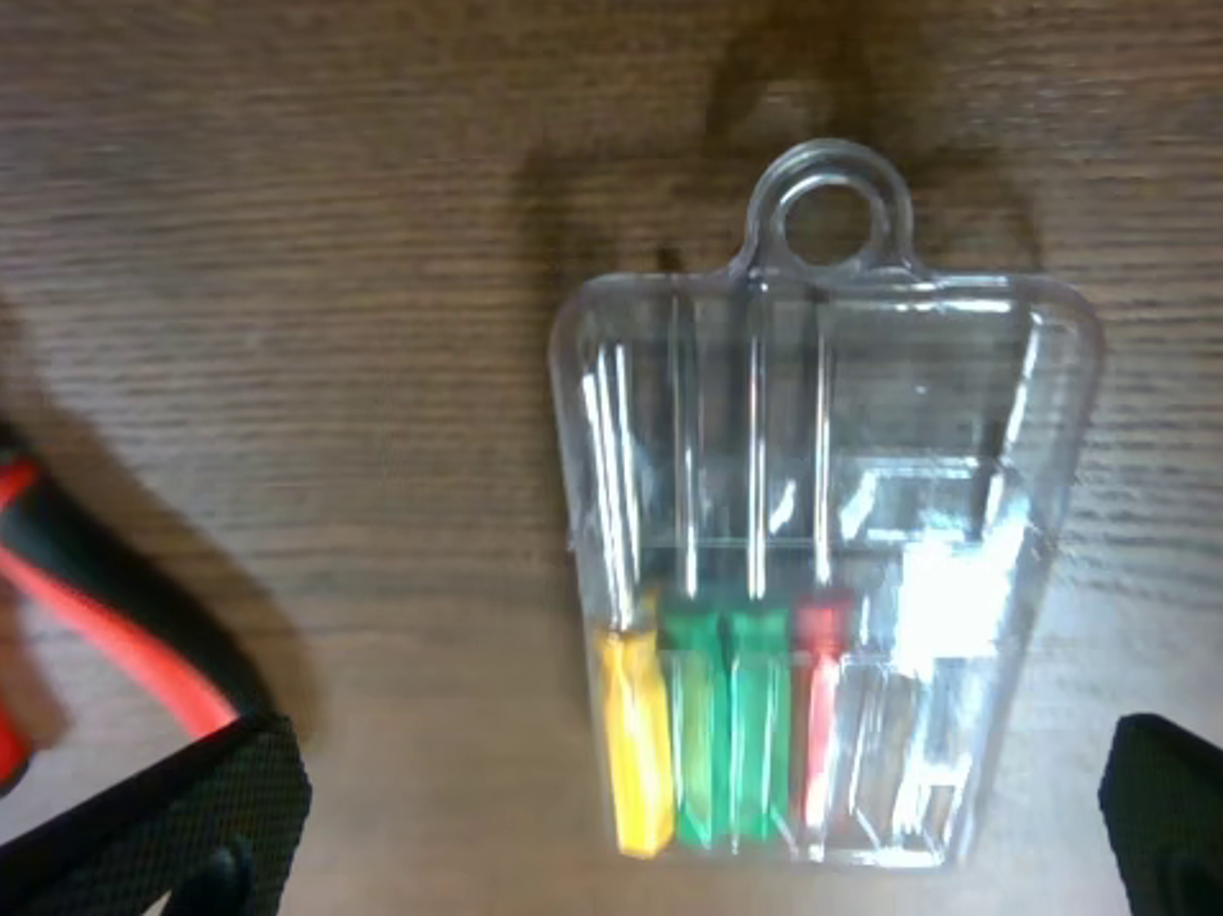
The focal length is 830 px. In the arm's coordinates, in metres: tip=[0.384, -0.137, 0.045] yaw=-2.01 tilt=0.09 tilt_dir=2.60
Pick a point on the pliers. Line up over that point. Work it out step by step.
Pliers: pixel (37, 536)
Going straight down, the gripper lands at: (703, 503)
Gap right in the image ≈ -0.112 m
Gap up in the image ≈ -0.004 m
Image right, in the arm's axes = (cos(yaw), sin(yaw)) = (cos(-2.01), sin(-2.01)) = (-0.425, -0.905)
Image up, in the arm's axes = (-sin(yaw), cos(yaw)) = (0.905, -0.425)
Move = gap right × image right + gap up × image up = -0.112 × (-0.425, -0.905) + (-0.004) × (0.905, -0.425) = (0.044, 0.103) m
Goal = tip + move = (0.384, -0.137) + (0.044, 0.103) = (0.428, -0.034) m
Distance to move = √(0.044² + 0.103²) = 0.112 m
Lined up already (within 0.02 m)? 0.112 ≥ 0.02, so no
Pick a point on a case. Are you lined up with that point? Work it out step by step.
Case: pixel (822, 415)
Going straight down, the gripper lands at: (703, 503)
Gap right in the image ≈ 0.019 m
Gap up in the image ≈ 0.018 m
Image right, in the arm's axes = (cos(yaw), sin(yaw)) = (cos(-2.01), sin(-2.01)) = (-0.425, -0.905)
Image up, in the arm's axes = (-sin(yaw), cos(yaw)) = (0.905, -0.425)
Move = gap right × image right + gap up × image up = 0.019 × (-0.425, -0.905) + 0.018 × (0.905, -0.425) = (0.008, -0.025) m
Goal = tip + move = (0.384, -0.137) + (0.008, -0.025) = (0.392, -0.162) m
Distance to move = √(0.008² + (-0.025)²) = 0.026 m
Lined up (within 0.02 m)? 0.026 ≥ 0.02, so no
